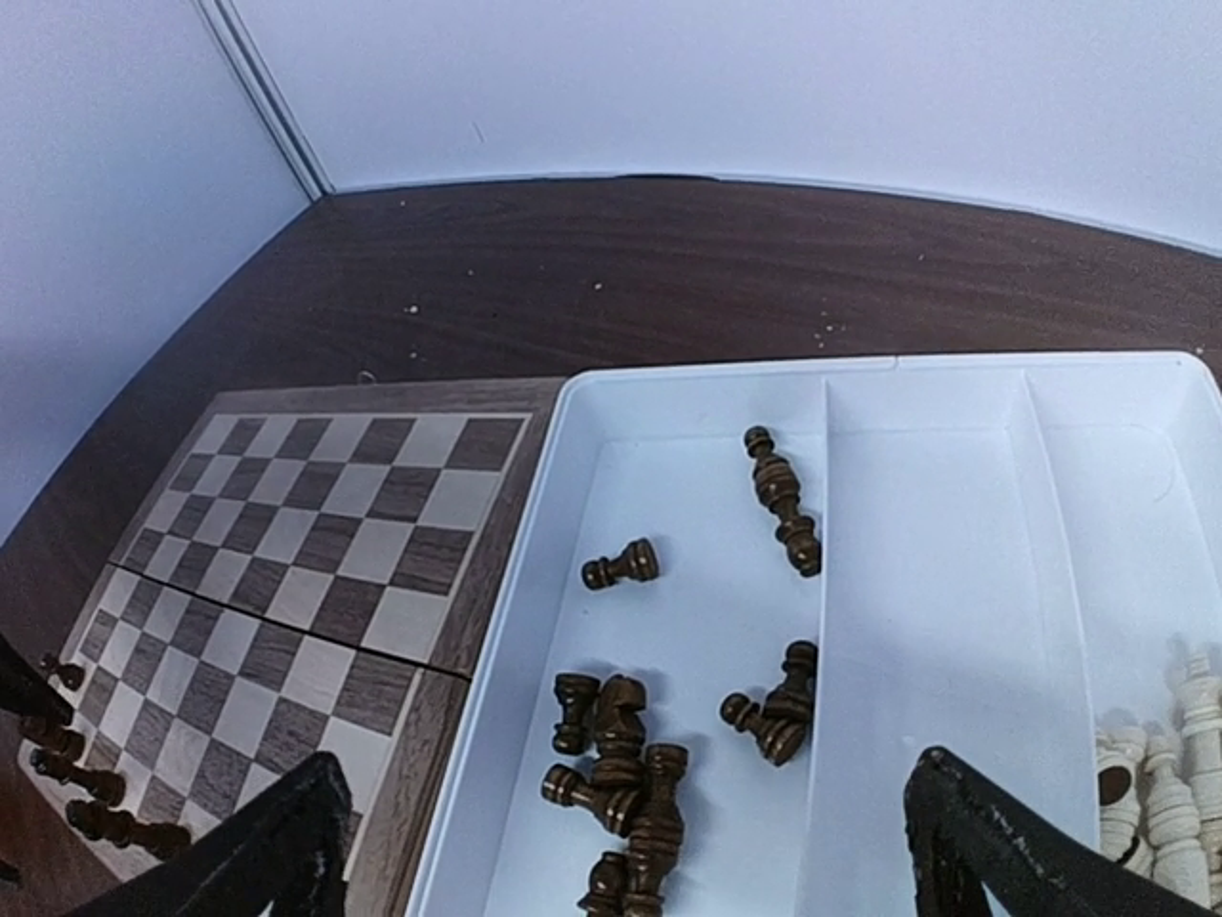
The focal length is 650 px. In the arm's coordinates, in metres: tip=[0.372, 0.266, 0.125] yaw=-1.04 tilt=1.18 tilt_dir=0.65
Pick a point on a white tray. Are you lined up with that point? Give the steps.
White tray: pixel (955, 575)
Spot straight below the gripper: (728, 865)
Error right in the image ≈ 0.090 m
Error up in the image ≈ 0.084 m
Image right, in the arm's axes = (cos(yaw), sin(yaw)) = (cos(-1.04), sin(-1.04)) = (0.506, -0.862)
Image up, in the arm's axes = (-sin(yaw), cos(yaw)) = (0.862, 0.506)
Move = error right × image right + error up × image up = 0.090 × (0.506, -0.862) + 0.084 × (0.862, 0.506) = (0.118, -0.035) m
Target = tip + move = (0.372, 0.266) + (0.118, -0.035) = (0.490, 0.231) m
Distance to move = √(0.118² + (-0.035)²) = 0.123 m
Lined up (within 0.02 m)? 0.123 ≥ 0.02, so no
